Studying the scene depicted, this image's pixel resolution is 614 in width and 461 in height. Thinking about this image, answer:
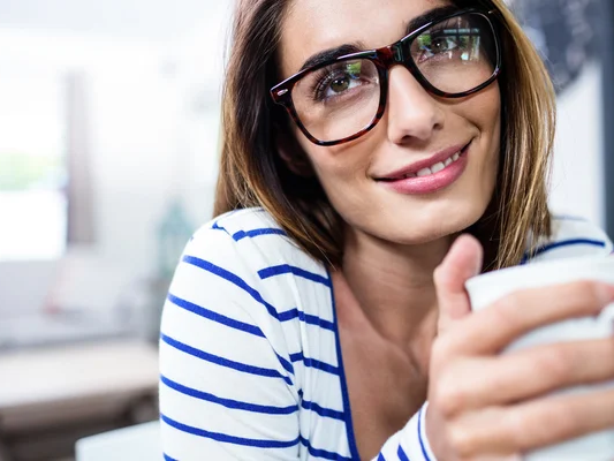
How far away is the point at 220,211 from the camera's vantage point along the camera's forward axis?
96 cm

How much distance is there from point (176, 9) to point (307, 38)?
328 centimetres

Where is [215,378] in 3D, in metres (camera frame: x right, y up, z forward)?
(-0.11, -0.18, 0.67)

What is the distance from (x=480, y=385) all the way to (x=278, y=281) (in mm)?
414

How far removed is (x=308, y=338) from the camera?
747 millimetres

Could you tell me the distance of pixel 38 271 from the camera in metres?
3.85

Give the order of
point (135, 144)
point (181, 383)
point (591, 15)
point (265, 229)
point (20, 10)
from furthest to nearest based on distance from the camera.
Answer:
1. point (135, 144)
2. point (20, 10)
3. point (591, 15)
4. point (265, 229)
5. point (181, 383)

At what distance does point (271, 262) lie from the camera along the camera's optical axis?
0.76m

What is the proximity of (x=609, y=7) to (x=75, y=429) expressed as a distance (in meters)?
2.93

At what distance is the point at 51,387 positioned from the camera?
99.1 inches

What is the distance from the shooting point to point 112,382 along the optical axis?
2564 millimetres

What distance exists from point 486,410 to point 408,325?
0.54 metres

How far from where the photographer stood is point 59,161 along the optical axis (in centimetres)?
388

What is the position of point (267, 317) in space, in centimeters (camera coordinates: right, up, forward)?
(-5, -11, 72)

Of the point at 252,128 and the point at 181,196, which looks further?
the point at 181,196

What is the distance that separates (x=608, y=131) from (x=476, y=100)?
1.17m

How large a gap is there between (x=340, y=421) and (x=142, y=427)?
46 centimetres

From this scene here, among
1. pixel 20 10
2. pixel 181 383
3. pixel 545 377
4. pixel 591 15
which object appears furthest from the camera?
pixel 20 10

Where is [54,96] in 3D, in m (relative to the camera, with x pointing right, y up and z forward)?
(-1.73, 0.92, 3.85)

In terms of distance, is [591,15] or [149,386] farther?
[149,386]

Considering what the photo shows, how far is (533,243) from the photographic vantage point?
0.90 metres

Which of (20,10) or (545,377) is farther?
(20,10)

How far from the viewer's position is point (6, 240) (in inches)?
148
